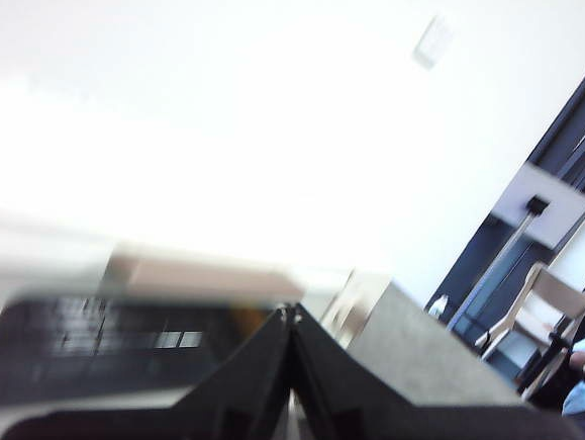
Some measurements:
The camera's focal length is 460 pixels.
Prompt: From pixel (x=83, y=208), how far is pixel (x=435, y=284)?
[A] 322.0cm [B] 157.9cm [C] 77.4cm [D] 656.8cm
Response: B

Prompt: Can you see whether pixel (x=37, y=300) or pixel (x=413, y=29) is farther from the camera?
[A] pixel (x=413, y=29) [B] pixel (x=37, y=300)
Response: A

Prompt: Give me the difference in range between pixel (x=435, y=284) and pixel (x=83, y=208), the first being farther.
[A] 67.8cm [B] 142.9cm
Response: B

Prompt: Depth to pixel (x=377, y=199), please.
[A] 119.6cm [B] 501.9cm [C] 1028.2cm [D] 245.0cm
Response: A

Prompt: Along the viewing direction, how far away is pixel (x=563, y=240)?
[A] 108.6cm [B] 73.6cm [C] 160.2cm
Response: C

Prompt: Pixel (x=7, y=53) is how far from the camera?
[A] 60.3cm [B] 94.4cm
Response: A

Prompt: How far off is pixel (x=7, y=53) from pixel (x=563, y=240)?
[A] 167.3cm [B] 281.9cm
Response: A

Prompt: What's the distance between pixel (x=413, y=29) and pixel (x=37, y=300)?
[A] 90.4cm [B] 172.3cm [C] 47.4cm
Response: A

